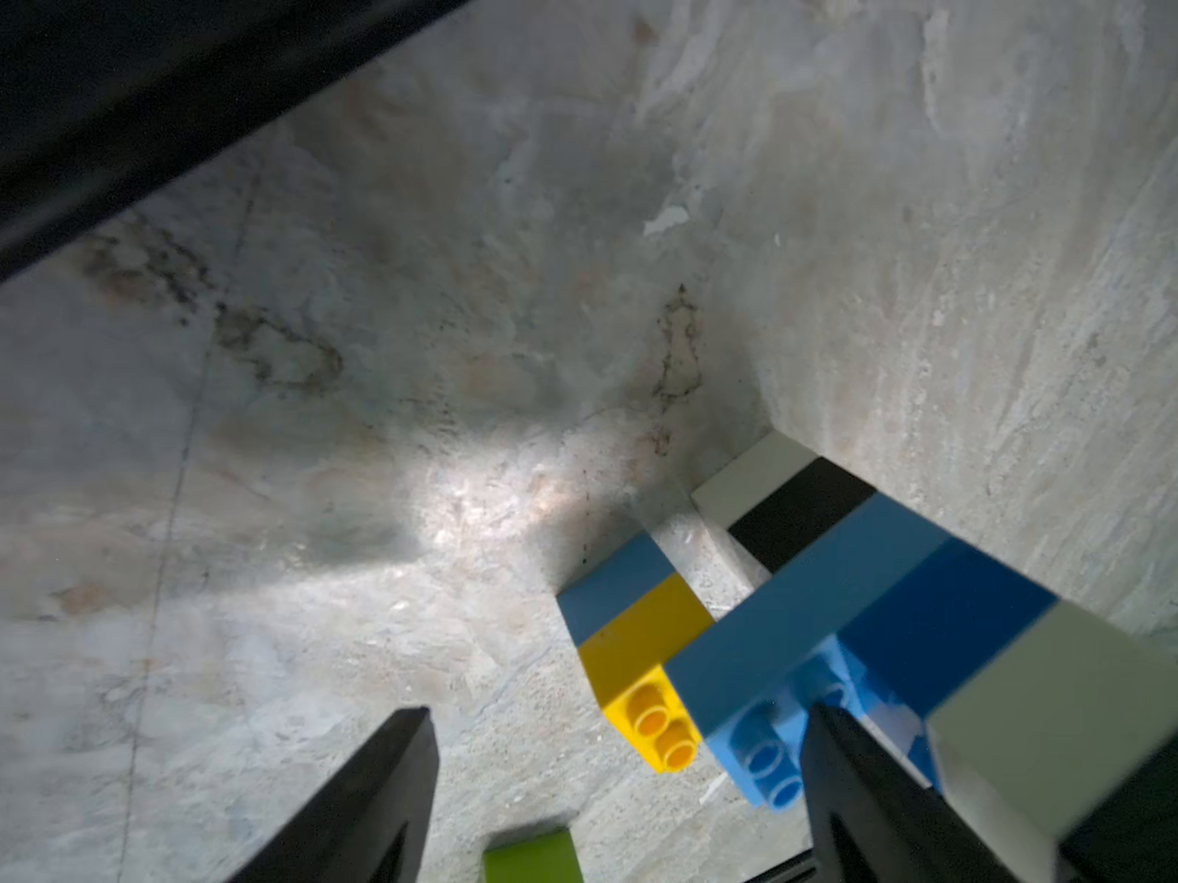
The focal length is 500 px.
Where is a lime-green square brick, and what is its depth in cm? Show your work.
Location: (548, 853)
Endpoints: (484, 856), (576, 856)
Size in pixels = 576 - 484 = 92 px
Actual size ≈ 3.1 cm
Depth = focal length × actual size / size in pixels = 500 × 3.1 / 92 = 16.8 cm
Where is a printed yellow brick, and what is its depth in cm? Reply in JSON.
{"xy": [657, 627], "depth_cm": 11.8}
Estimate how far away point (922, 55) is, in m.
0.122
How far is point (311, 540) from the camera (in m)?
0.110
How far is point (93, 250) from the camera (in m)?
0.081
